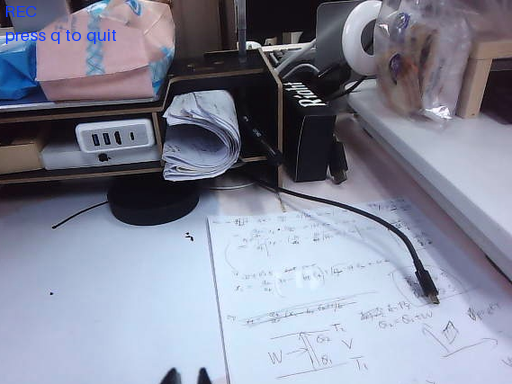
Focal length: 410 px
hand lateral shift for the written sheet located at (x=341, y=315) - Right: 8.8 cm
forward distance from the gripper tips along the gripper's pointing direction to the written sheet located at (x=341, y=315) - 15.9 cm
